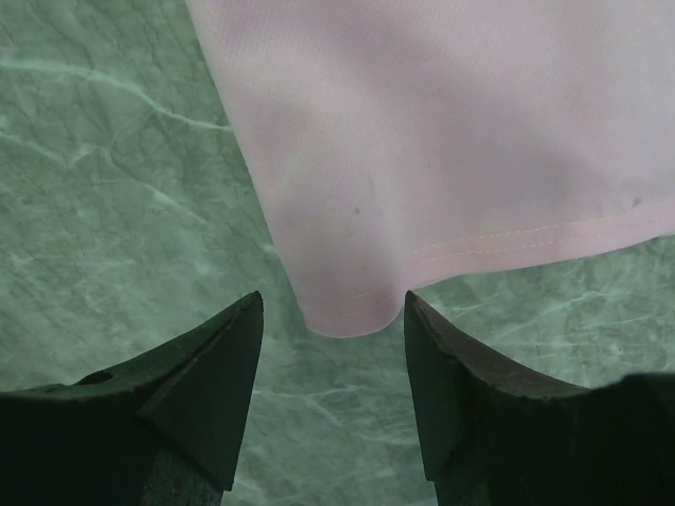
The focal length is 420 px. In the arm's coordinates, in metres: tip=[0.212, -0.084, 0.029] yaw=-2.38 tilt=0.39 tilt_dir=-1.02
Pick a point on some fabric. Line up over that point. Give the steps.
Fabric: pixel (429, 141)
Going straight down, the gripper lands at: (329, 288)
Error right in the picture ≈ 0.036 m
Error up in the picture ≈ 0.051 m
Picture right, in the arm's axes = (cos(yaw), sin(yaw)) = (cos(-2.38), sin(-2.38)) = (-0.724, -0.690)
Picture up, in the arm's axes = (-sin(yaw), cos(yaw)) = (0.690, -0.724)
Move = error right × picture right + error up × picture up = 0.036 × (-0.724, -0.690) + 0.051 × (0.690, -0.724) = (0.009, -0.062) m
Target = tip + move = (0.212, -0.084) + (0.009, -0.062) = (0.221, -0.146) m
Length of the move = √(0.009² + (-0.062)²) = 0.063 m
Already lined up (within 0.02 m)? 0.063 ≥ 0.02, so no
